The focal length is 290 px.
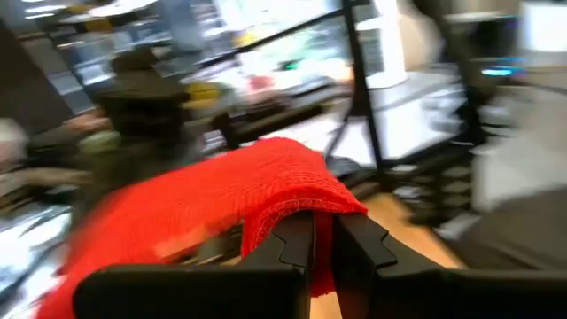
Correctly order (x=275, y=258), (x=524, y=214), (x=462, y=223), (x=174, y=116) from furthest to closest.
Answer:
1. (x=462, y=223)
2. (x=524, y=214)
3. (x=174, y=116)
4. (x=275, y=258)

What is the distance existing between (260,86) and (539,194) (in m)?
0.813

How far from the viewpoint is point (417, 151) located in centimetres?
68.5

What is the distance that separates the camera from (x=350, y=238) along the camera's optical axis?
0.072 m

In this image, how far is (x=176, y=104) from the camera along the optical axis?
0.732 ft

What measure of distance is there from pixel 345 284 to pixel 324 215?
23 millimetres

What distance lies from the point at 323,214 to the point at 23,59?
140.08 inches

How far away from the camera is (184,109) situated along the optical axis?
0.232m

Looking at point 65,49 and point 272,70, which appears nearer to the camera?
point 272,70

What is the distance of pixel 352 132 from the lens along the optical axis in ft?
1.885

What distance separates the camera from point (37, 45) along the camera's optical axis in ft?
8.453

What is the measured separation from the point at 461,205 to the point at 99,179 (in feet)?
2.489

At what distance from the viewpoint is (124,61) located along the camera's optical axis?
0.269 metres

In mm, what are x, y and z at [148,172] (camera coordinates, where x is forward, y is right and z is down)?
(226, -109, 8)

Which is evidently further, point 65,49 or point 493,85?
point 65,49

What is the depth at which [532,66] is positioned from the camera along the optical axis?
2.323 meters

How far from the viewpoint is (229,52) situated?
316.6cm

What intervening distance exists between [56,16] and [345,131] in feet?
10.625

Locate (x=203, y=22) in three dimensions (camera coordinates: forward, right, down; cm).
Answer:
(300.9, -87.6, -148.1)

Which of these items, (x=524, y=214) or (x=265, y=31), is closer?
(x=524, y=214)

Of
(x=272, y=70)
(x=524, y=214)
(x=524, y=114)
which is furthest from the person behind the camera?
(x=524, y=114)

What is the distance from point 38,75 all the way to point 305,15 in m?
2.712

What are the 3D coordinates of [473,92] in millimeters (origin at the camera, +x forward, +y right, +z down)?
(609, 403, -150)
